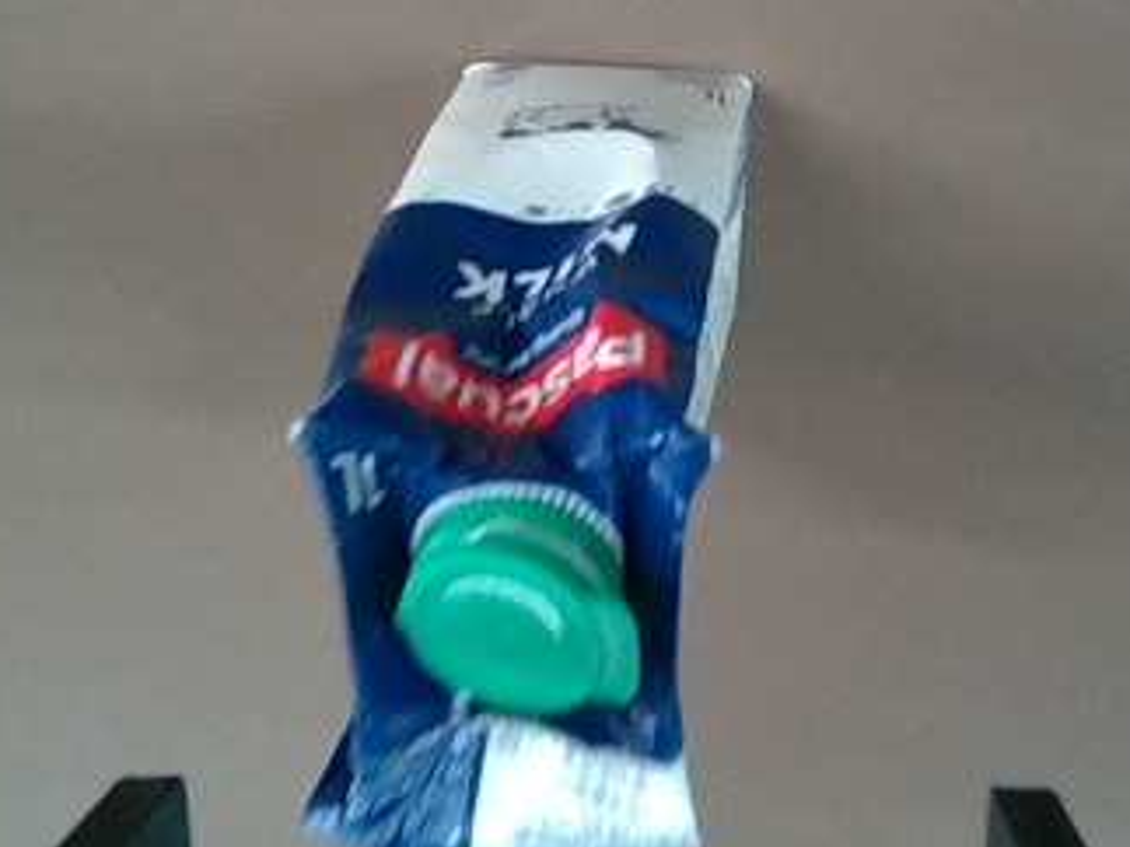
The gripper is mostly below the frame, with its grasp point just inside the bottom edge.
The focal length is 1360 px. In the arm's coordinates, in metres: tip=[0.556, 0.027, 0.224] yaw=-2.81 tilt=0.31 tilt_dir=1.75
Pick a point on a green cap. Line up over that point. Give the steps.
Green cap: pixel (516, 617)
Spot straight below the gripper: (623, 657)
Offset right in the image ~ -0.015 m
Offset up in the image ~ 0.006 m
Image right, in the arm's axes = (cos(yaw), sin(yaw)) = (cos(-2.81), sin(-2.81)) = (-0.946, -0.326)
Image up, in the arm's axes = (-sin(yaw), cos(yaw)) = (0.326, -0.946)
Move = offset right * image right + offset up * image up = -0.015 * (-0.946, -0.326) + 0.006 * (0.326, -0.946) = (0.016, -0.001) m
Target = tip + move = (0.556, 0.027) + (0.016, -0.001) = (0.572, 0.026) m
Length of the move = sqrt(0.016**2 + (-0.001)**2) = 0.016 m
Lined up before moving (within 0.02 m)? 0.016 < 0.02, so yes
